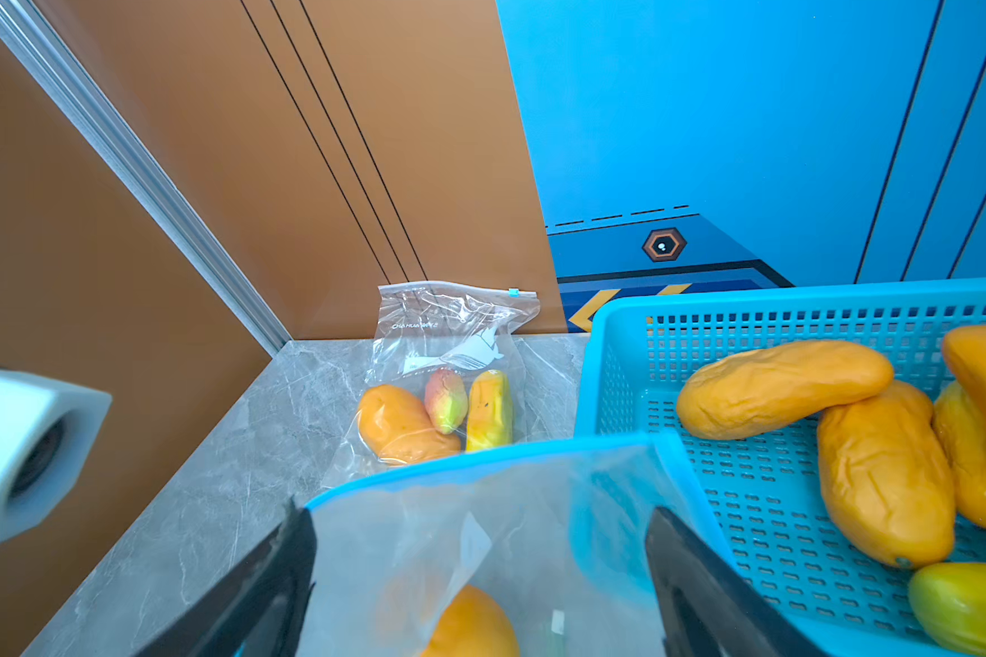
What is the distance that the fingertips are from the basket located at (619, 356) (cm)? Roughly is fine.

34

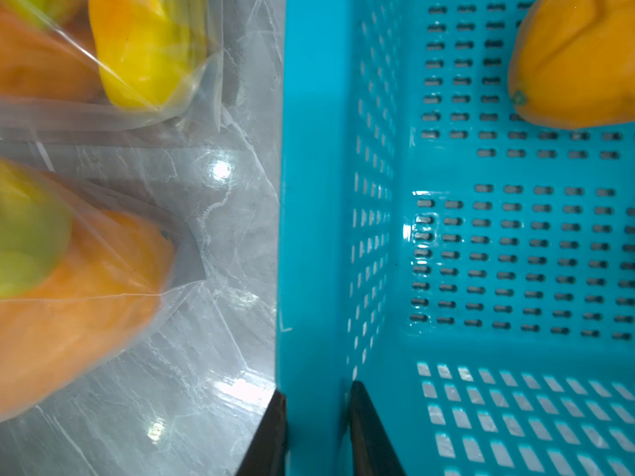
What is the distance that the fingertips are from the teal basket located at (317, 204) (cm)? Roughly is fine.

6

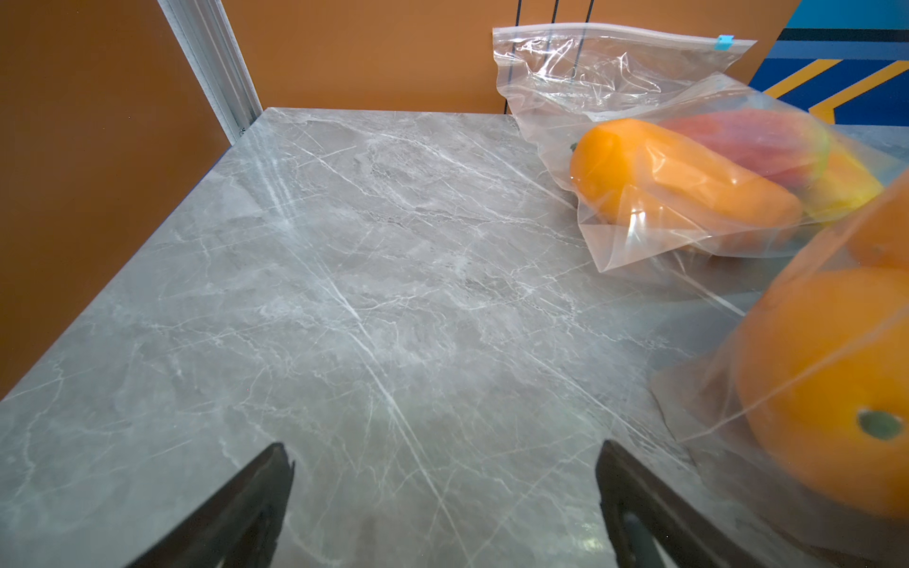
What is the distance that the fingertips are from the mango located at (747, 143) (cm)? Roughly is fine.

29

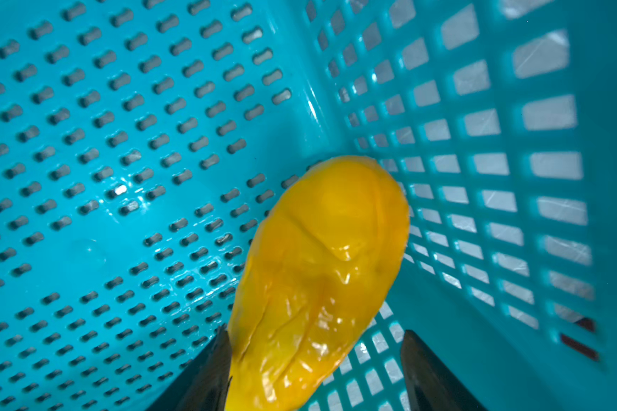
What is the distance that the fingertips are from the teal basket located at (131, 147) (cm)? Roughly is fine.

12

